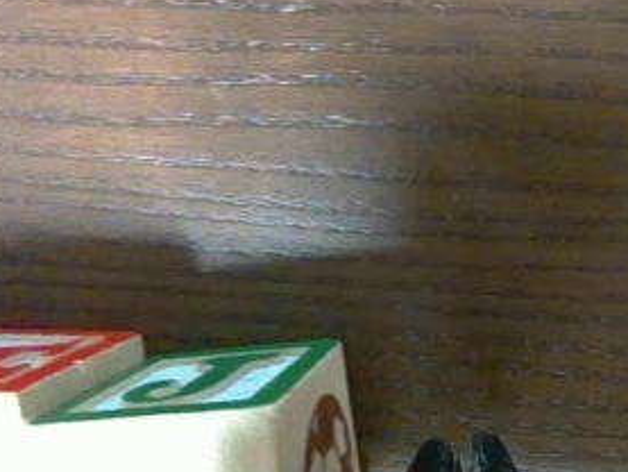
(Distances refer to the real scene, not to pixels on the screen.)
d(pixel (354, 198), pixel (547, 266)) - 0.029 m
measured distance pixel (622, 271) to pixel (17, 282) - 0.089 m
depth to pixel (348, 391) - 0.106 m
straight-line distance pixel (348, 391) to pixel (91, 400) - 0.033 m
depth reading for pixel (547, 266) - 0.099 m
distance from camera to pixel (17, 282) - 0.120 m
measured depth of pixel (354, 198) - 0.105 m
